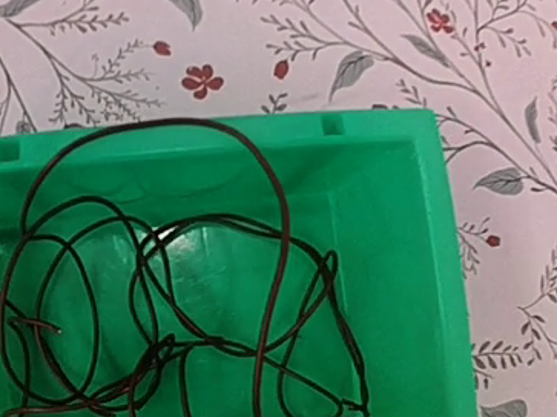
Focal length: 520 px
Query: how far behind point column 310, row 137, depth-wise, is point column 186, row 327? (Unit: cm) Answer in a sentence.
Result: The distance from the camera to point column 186, row 327 exceeds that to point column 310, row 137 by 5.2 cm.
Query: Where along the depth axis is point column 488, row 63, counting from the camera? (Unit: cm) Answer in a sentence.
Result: Relative to the camera, point column 488, row 63 sits at a depth of 26.2 cm.
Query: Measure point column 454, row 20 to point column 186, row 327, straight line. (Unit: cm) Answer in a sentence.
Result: The estimated distance from point column 186, row 327 to point column 454, row 20 is 20.9 cm.
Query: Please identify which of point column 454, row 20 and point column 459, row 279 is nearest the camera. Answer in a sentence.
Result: Comparing point column 454, row 20 with point column 459, row 279, the nearer to the camera is point column 459, row 279.
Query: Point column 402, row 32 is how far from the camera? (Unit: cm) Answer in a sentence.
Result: The range from the camera to point column 402, row 32 is 25.2 cm.
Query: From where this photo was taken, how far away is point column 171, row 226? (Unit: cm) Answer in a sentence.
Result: Point column 171, row 226 lies at roughly 20.1 cm from the camera.
